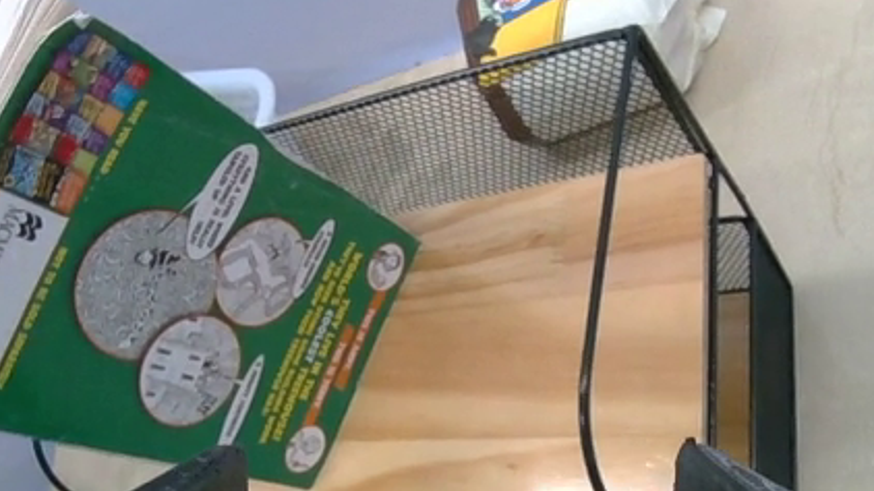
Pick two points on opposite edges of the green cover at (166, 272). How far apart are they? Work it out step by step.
Real size ≈ 12.8 cm
Endpoints: (81, 444), (243, 120)
Size in pixels = sqrt((243 - 81)^2 + (444 - 120)^2) = 362 px
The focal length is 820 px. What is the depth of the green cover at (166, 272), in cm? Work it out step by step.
Distance = focal length * real size / size in pixels = 820 * 12.8 / 362 = 29.0 cm
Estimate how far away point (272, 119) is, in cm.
59.6
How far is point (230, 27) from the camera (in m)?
0.652
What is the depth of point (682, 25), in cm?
48.5
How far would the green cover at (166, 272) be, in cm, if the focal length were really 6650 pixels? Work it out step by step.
Distance = focal length * real size / size in pixels = 6650 * 12.8 / 362 = 235.1 cm
